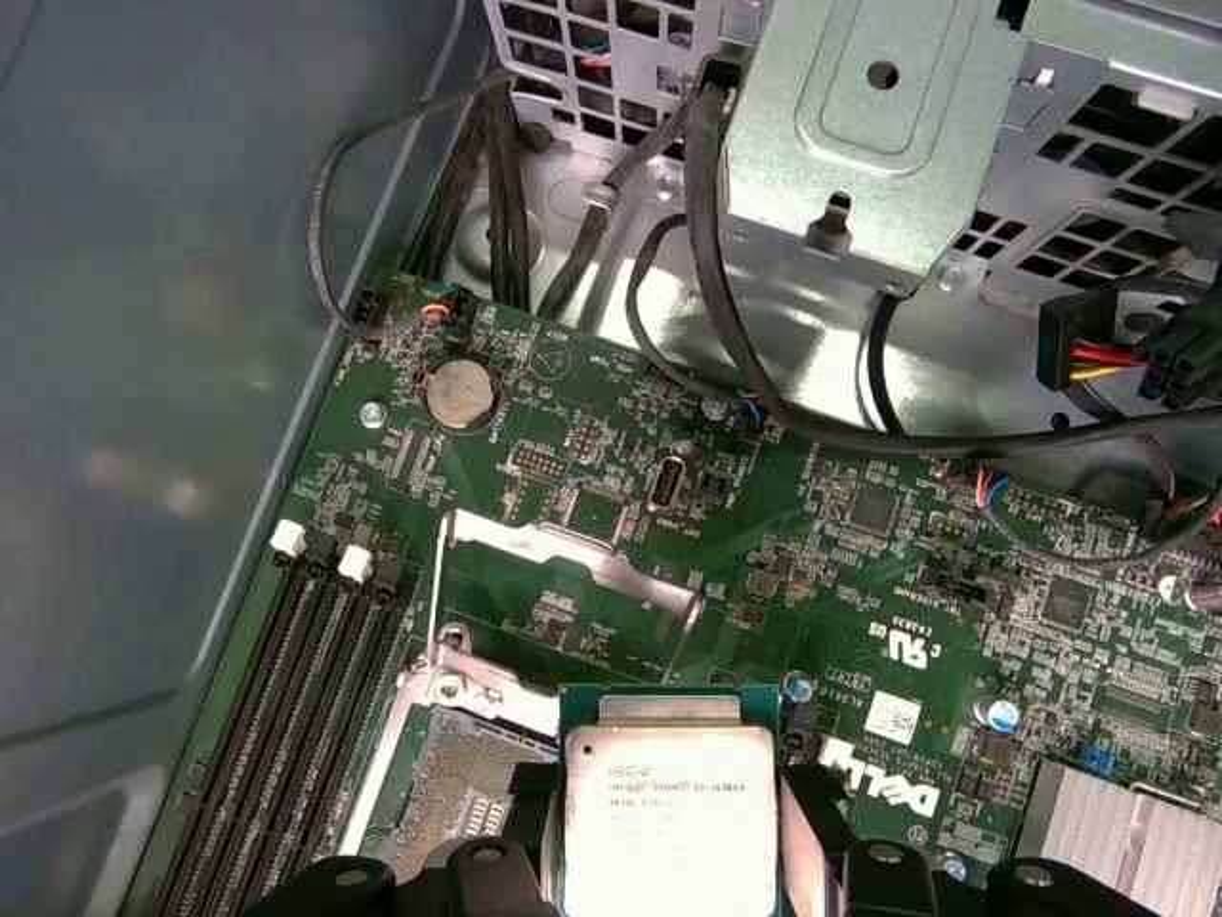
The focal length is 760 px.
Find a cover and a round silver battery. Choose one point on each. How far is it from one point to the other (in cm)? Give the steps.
Cover: pixel (573, 558), depth ≈ 21.7 cm
Round silver battery: pixel (459, 394), depth ≈ 21.9 cm
Difference in the image plane ≈ 5.8 cm
Depth difference = 21.9 − 21.7 = 0.2 cm
Straight-line distance = √(difference in the image plane² + depth difference²) = √(5.8² + 0.2²) = 5.8 cm
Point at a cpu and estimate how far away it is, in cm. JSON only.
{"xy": [665, 803], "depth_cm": 14.9}
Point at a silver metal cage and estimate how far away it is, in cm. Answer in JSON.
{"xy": [879, 115], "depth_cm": 14.1}
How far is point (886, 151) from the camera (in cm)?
14.1
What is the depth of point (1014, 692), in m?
0.207
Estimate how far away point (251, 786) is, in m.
0.213
